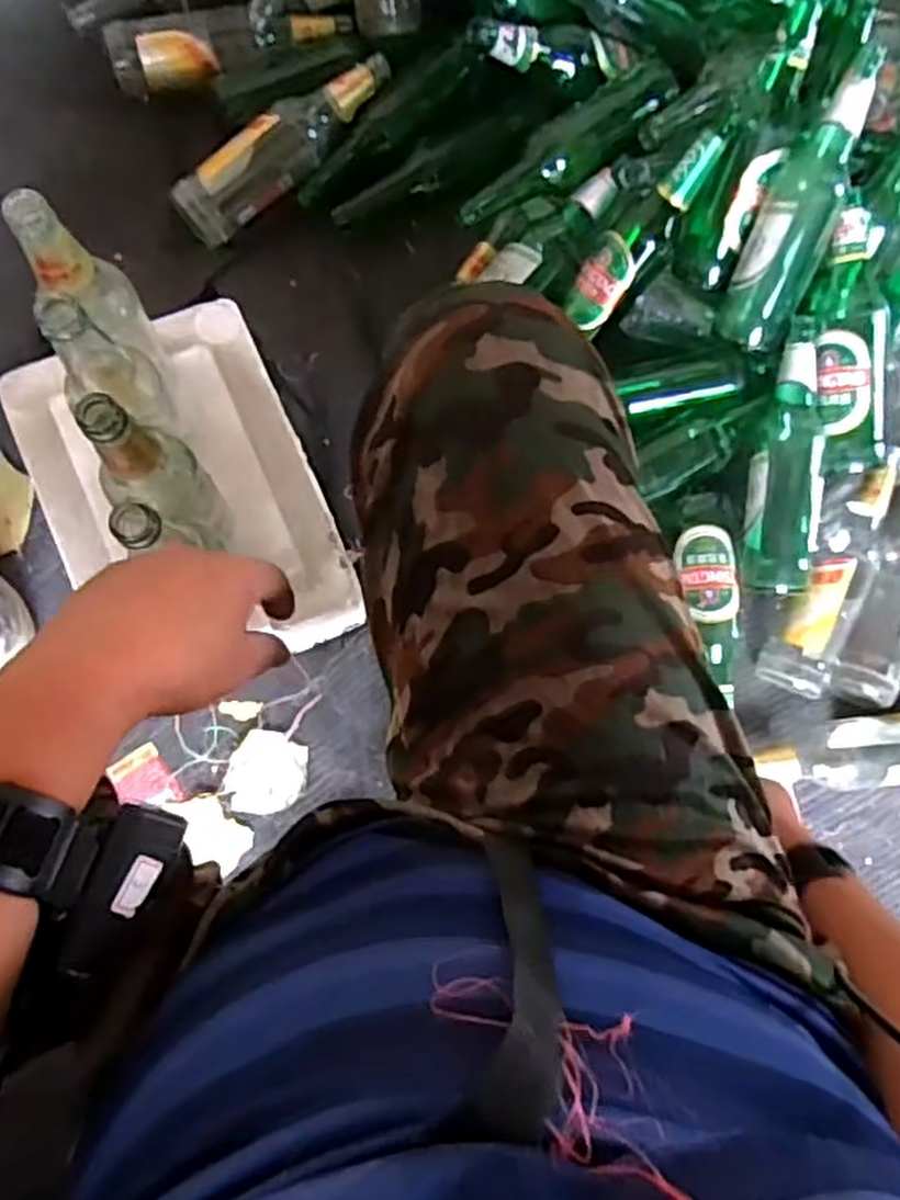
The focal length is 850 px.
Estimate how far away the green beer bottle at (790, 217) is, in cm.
78.6
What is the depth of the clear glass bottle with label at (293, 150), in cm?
88.6
